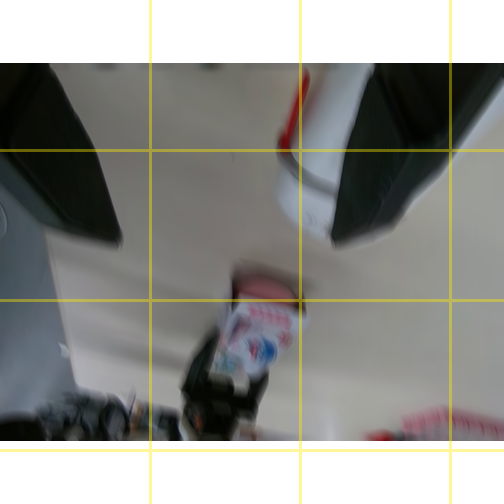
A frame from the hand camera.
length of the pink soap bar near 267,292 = 45 millimeters
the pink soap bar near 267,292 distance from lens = 238 millimeters
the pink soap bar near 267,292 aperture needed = 16 millimeters
